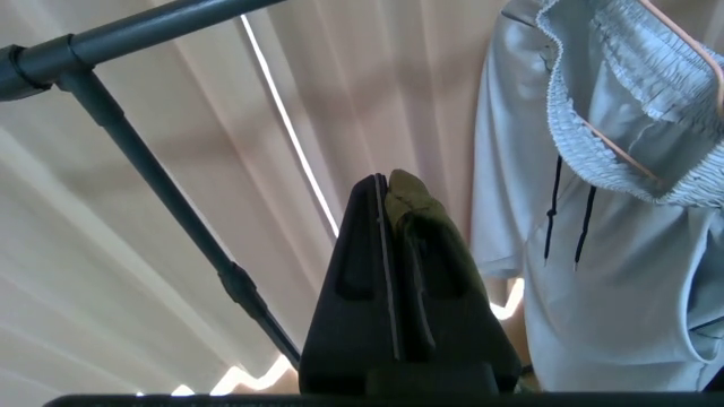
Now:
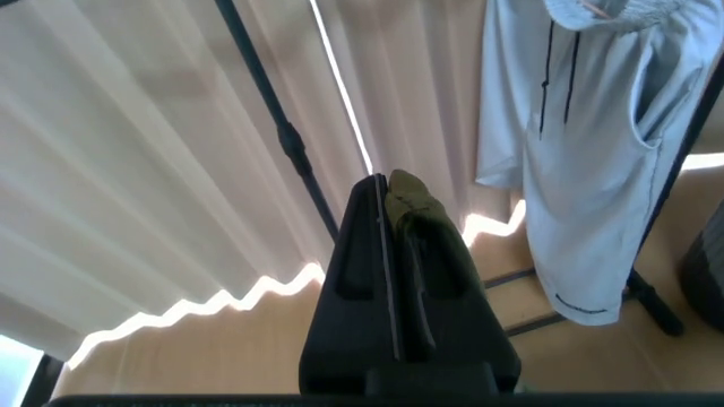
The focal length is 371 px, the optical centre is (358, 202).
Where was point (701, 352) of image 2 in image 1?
out of view
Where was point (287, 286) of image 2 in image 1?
[259, 381]
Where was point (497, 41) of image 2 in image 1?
[489, 141]
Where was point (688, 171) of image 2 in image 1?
hidden
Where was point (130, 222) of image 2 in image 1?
[67, 326]
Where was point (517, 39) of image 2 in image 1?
[513, 144]
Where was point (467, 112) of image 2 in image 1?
[457, 207]
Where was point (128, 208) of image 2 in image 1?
[64, 313]
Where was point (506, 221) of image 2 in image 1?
[502, 304]
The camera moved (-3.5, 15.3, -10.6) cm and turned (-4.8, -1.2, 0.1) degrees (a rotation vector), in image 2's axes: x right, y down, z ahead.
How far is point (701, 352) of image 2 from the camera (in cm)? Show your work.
In image 1: out of view, so can't triangulate
Depth by eye ≈ 91.4 cm
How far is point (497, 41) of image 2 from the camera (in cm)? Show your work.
In image 1: (489, 141)
Lens distortion: small
Without the rotation = (489, 141) rotated by (4.8, 1.2, -0.1) degrees = (500, 108)
Parallax in y = 108 − 41 = 67 px
Pixels from centre = 108 − 202 = -94 px
Depth = (focal length × move down − pixels from centre × move ahead) / parallax = (371 × 15.3 − (-94) × (-10.6)) / 67 = (5676.3 − 996.4) / 67 = 4679.9 / 67 = 69.8 cm
